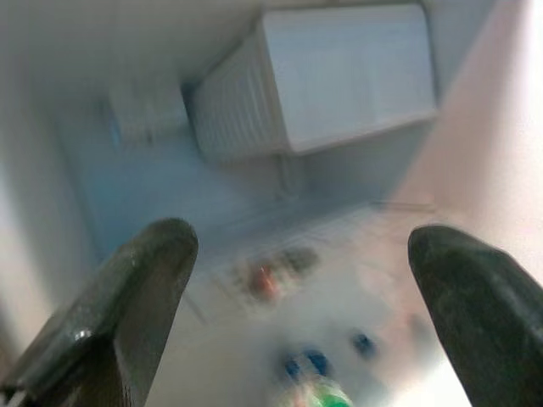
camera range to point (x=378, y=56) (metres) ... 0.30
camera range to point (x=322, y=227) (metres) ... 0.42
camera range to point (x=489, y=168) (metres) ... 0.33
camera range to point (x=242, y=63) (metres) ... 0.30
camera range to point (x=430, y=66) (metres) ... 0.33
